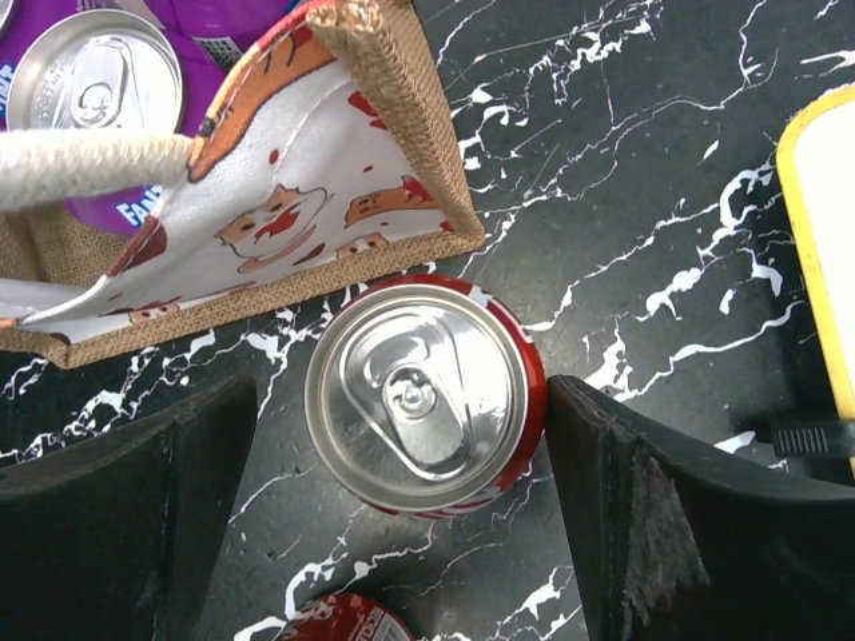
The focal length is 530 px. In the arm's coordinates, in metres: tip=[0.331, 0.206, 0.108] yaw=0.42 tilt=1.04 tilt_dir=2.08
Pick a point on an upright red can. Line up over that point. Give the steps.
Upright red can: pixel (425, 399)
Where the gripper would land: (399, 384)
Gap right in the image ≈ 0.011 m
Gap up in the image ≈ -0.005 m
Image right, in the arm's axes = (cos(yaw), sin(yaw)) = (cos(0.42), sin(0.42)) = (0.913, 0.408)
Image up, in the arm's axes = (-sin(yaw), cos(yaw)) = (-0.408, 0.913)
Move = gap right · image right + gap up · image up = 0.011 · (0.913, 0.408) + (-0.005) · (-0.408, 0.913) = (0.012, 0.000) m
Target = tip + move = (0.331, 0.206) + (0.012, 0.000) = (0.343, 0.206) m
Distance to move = √(0.012² + 0.000²) = 0.012 m
Lined up already (within 0.02 m)? 0.012 < 0.02, so yes
